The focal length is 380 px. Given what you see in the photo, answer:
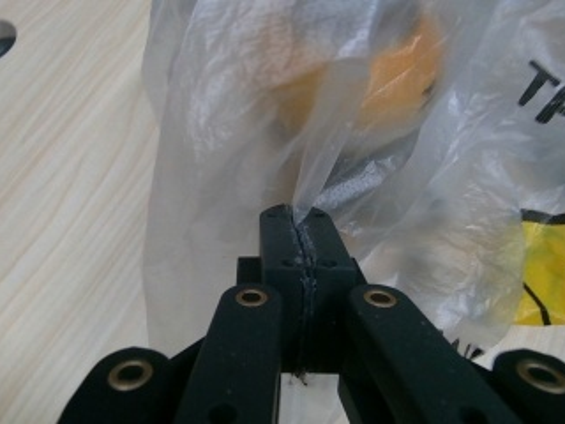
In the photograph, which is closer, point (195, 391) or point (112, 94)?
point (195, 391)

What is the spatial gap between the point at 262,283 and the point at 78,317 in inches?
6.65

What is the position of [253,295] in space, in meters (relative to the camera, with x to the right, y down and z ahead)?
(-0.006, 0.016, 0.075)

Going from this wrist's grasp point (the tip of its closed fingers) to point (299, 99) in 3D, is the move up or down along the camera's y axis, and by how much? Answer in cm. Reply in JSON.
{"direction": "up", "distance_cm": 5.1}

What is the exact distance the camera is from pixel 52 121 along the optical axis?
257 millimetres

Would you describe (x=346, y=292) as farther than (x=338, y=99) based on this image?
No

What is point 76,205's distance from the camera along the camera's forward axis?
9.10 inches

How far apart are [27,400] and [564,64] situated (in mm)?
332

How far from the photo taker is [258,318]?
0.220 ft

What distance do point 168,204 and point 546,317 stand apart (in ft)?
0.652

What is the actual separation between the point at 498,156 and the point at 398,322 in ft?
0.582

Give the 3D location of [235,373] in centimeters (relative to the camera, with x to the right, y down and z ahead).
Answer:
(-0.7, 2.3, 5.4)

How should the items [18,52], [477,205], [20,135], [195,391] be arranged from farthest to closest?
1. [18,52]
2. [20,135]
3. [477,205]
4. [195,391]

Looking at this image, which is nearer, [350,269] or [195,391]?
[195,391]

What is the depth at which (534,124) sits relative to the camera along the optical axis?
211 mm

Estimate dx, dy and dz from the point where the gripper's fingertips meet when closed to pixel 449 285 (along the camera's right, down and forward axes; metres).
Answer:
(0.077, 0.027, 0.073)

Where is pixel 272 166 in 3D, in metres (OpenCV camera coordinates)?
(-0.004, -0.019, 0.162)

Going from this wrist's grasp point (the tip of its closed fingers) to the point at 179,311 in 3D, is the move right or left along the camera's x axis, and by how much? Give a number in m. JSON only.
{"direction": "left", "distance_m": 0.059}

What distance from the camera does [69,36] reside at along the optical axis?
288mm

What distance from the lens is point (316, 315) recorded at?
8.3 cm

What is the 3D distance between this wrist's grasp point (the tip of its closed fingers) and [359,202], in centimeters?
5.4

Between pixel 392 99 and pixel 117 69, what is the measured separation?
0.223m

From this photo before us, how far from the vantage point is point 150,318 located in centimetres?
20.5

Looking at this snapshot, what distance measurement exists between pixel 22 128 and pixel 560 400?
30.9cm

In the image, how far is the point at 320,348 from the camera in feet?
0.274

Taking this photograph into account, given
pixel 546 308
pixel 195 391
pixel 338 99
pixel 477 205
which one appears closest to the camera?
pixel 195 391

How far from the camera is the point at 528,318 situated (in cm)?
18.1
